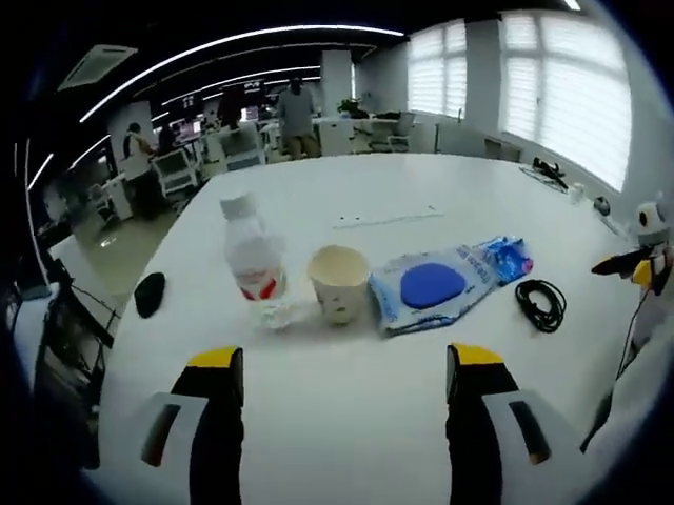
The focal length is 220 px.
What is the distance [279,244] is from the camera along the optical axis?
418mm

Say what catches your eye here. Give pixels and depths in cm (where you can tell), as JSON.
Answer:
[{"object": "blue printed packet", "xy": [506, 258], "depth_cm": 35.0}, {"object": "blue disc", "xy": [432, 284], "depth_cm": 31.0}, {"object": "thin strip", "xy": [384, 221], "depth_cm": 47.5}, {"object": "clear water bottle", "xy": [253, 258]}, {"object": "coiled black cable", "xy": [540, 303]}, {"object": "white table", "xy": [348, 421], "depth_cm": 17.6}]

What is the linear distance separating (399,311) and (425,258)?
0.395 feet

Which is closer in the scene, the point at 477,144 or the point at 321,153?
the point at 477,144

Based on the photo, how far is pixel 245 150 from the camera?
6.628 feet

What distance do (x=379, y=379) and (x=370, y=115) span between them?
3745 millimetres

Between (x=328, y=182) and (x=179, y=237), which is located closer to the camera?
(x=179, y=237)

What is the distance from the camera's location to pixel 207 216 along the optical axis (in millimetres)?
538

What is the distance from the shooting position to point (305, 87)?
6.763ft

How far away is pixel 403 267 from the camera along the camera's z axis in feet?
1.106

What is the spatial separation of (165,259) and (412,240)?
0.544m

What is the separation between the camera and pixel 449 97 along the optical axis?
267.1cm

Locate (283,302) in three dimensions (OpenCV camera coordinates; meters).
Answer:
(-0.070, 0.060, 0.246)

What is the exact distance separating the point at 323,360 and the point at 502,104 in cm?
314.3

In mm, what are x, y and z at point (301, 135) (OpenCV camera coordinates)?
(-529, -1431, 2456)

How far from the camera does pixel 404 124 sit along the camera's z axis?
278.9cm

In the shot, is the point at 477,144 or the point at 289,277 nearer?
the point at 289,277

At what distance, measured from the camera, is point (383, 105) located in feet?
15.538
